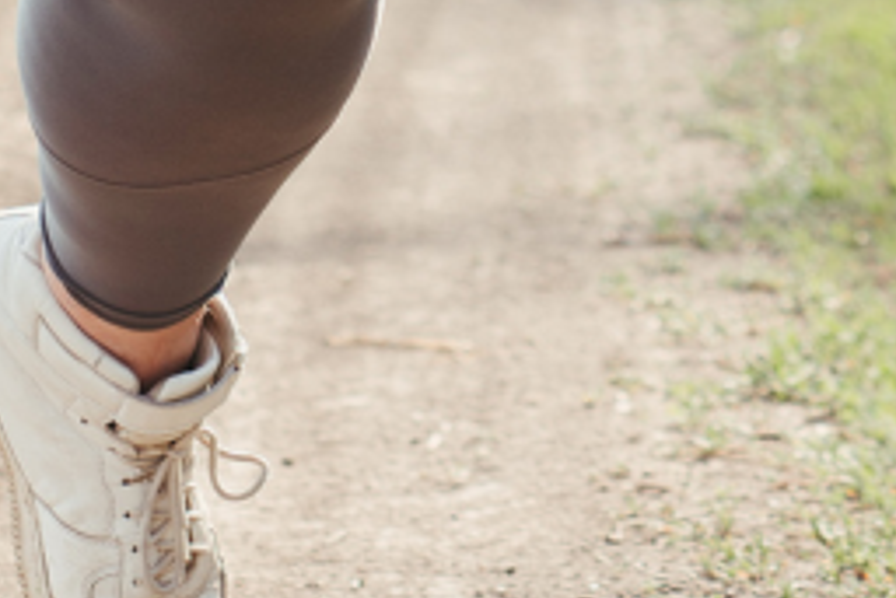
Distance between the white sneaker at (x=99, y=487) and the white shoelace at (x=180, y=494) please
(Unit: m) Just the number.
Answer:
0.04
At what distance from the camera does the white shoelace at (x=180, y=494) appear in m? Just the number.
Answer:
1.36
